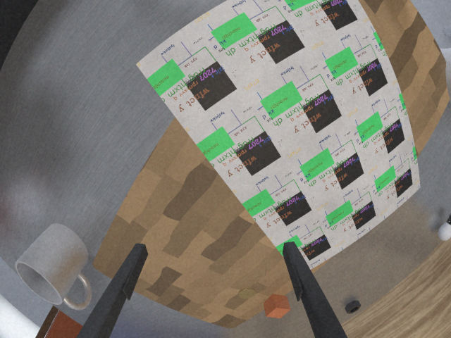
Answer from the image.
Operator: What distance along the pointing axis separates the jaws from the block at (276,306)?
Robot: 4.8 centimetres.
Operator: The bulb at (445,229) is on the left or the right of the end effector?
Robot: Right.
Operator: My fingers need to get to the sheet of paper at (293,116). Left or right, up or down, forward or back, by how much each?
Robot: Right: 6.6 centimetres; up: 8.1 centimetres; forward: 6.8 centimetres.
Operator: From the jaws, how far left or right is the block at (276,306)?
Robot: Right: 7.5 centimetres.
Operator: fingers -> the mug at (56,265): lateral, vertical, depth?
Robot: Left: 17.5 centimetres; down: 5.6 centimetres; forward: 0.9 centimetres.
